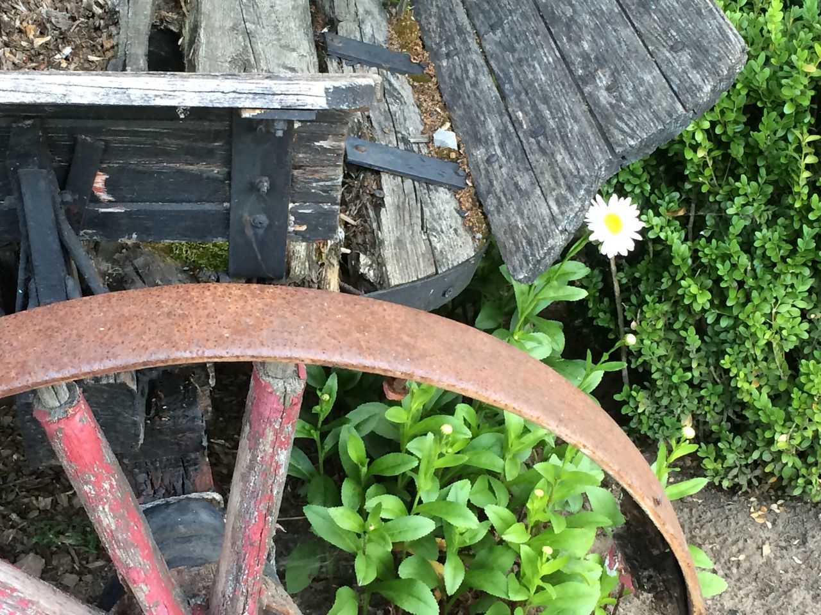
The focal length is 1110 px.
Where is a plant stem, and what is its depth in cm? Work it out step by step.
Location: (620, 319)
Edge pixels: (613, 257), (626, 384)
Span in pixels = √((626 - 613)² + (384 - 257)²) = 128 px
Actual span ≈ 18.3 cm
Distance = focal length × actual span / span in pixels = 1110 × 18.3 / 128 = 158.7 cm
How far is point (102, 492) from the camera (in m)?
0.914
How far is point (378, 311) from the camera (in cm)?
86.1
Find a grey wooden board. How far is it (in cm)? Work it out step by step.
Location: (404, 163)
Edge pixels: (345, 147), (464, 179)
Span in pixels = √((464 - 345)² + (179 - 147)²) = 123 px
Actual span ≈ 14.2 cm
Distance = focal length × actual span / span in pixels = 1110 × 14.2 / 123 = 128.1 cm
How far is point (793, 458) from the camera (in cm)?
152.8
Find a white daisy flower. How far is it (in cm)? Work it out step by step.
Location: (614, 225)
Edge pixels: (600, 195), (626, 255)
Span in pixels = √((626 - 600)² + (255 - 195)²) = 65 px
Actual span ≈ 7.5 cm
Distance = focal length × actual span / span in pixels = 1110 × 7.5 / 65 = 128.1 cm
